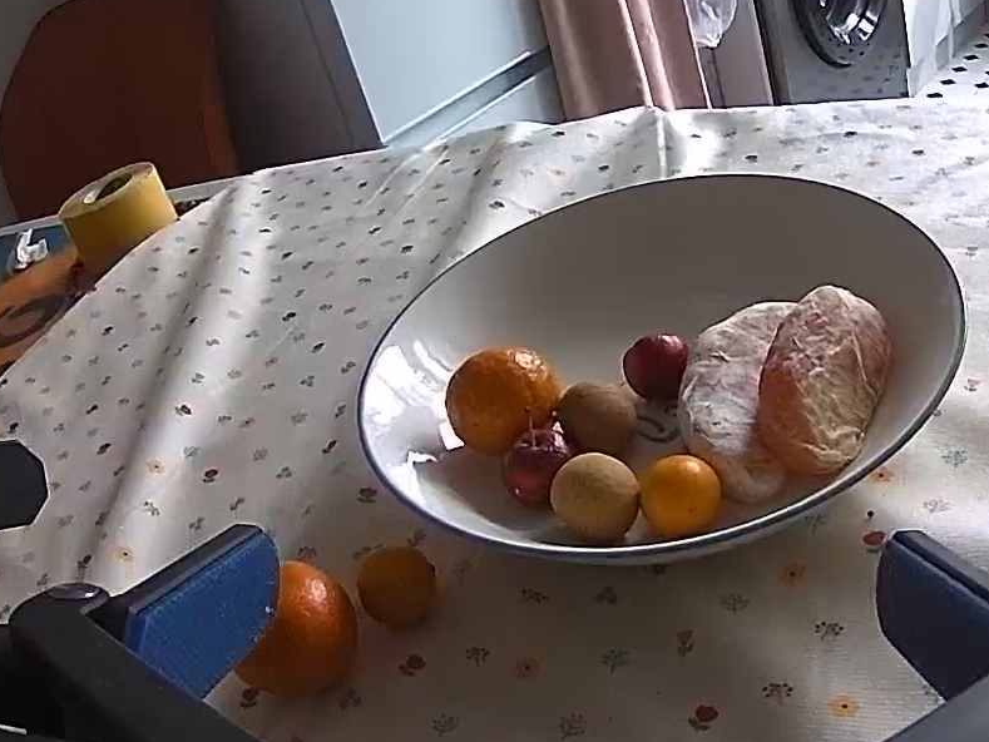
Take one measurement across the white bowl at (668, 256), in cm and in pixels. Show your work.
Physical size ≈ 19.9 cm
Opposite edges: (359, 432), (963, 311)
Apparent size = sqrt((963 - 359)^2 + (432 - 311)^2) = 616 px
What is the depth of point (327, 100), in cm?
112.5
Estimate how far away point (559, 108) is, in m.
1.343
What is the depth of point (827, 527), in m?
0.266
